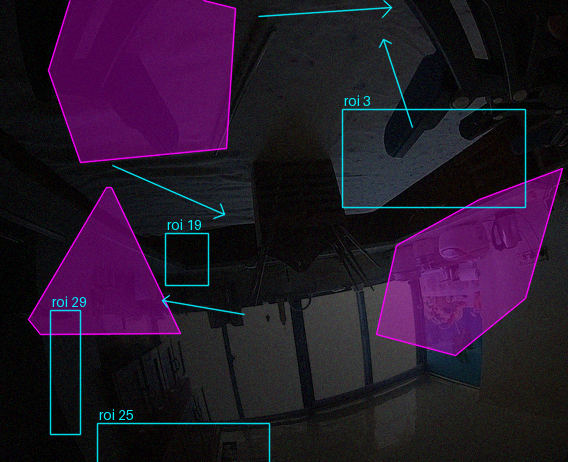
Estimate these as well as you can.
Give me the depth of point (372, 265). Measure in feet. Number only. 7.3
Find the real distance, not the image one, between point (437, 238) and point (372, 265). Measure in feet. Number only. 2.3
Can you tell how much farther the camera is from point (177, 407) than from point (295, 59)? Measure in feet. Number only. 3.2
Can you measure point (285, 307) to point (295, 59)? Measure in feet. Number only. 6.9
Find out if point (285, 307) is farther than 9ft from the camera No.
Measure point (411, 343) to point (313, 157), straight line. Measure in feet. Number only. 8.9
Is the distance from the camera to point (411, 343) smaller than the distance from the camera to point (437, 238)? No.
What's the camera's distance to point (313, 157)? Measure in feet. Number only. 1.3
